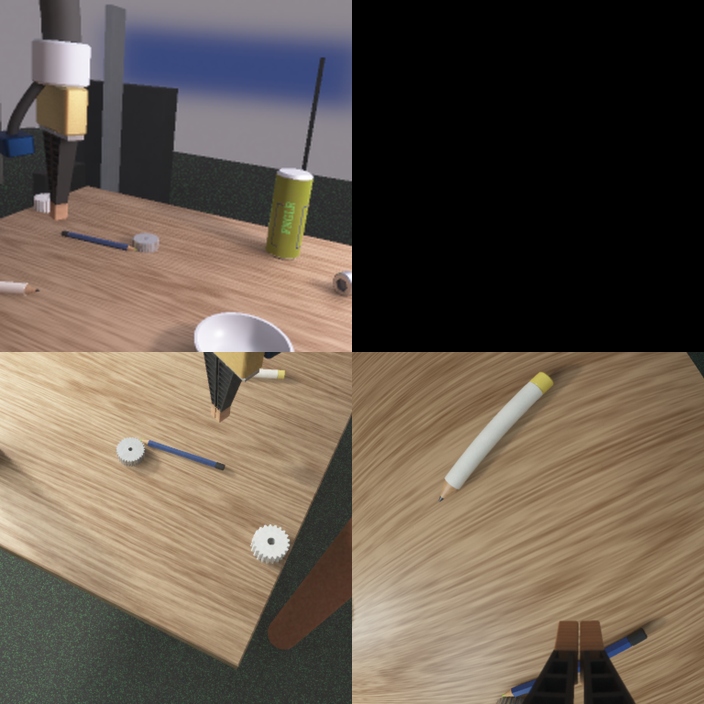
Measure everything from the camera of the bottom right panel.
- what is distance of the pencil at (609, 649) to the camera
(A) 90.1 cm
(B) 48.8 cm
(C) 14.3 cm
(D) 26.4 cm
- (C)
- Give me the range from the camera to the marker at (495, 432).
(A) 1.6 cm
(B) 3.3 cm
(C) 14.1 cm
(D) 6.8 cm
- (C)
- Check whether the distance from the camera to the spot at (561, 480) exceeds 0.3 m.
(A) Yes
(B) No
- (B)
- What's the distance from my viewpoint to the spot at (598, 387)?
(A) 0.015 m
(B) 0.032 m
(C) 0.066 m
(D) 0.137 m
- (D)
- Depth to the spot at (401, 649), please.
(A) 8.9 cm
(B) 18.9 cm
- (B)
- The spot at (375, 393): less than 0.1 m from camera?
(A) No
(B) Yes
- (A)
